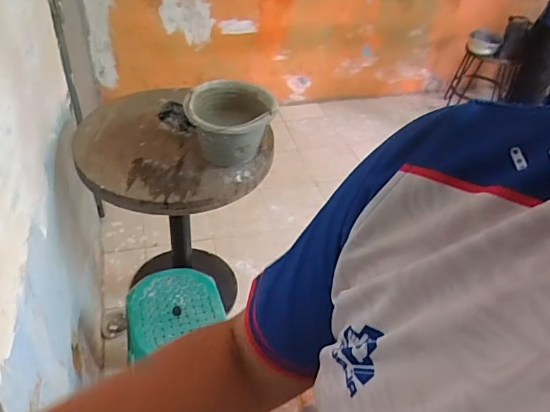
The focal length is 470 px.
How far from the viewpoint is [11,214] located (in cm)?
88.0

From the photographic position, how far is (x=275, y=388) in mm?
423

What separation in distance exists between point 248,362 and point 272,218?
6.485 feet

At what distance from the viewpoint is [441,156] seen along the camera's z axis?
259mm

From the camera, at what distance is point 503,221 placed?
0.748 feet

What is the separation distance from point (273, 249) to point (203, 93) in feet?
3.514

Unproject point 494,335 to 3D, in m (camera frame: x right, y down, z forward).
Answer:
(0.095, 0.056, 0.208)

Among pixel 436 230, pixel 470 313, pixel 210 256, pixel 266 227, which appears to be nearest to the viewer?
pixel 470 313

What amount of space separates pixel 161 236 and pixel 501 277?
2.130m

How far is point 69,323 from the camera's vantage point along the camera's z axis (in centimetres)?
127.3

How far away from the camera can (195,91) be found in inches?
51.82

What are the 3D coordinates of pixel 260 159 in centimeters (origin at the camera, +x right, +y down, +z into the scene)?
(-4.2, -13.5, 134.2)

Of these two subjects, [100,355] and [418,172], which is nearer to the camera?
[418,172]

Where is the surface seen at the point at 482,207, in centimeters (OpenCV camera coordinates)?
(10.2, 0.1, 23.7)

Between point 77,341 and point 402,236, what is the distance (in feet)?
4.306

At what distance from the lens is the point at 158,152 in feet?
4.512

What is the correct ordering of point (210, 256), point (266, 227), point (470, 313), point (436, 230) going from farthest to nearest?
point (266, 227)
point (210, 256)
point (436, 230)
point (470, 313)

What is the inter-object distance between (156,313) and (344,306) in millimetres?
1086

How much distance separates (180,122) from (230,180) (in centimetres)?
29.5

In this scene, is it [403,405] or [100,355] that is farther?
[100,355]

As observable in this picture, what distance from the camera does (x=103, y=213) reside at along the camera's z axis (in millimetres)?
2329

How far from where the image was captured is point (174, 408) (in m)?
0.397

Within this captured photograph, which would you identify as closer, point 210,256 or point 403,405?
point 403,405
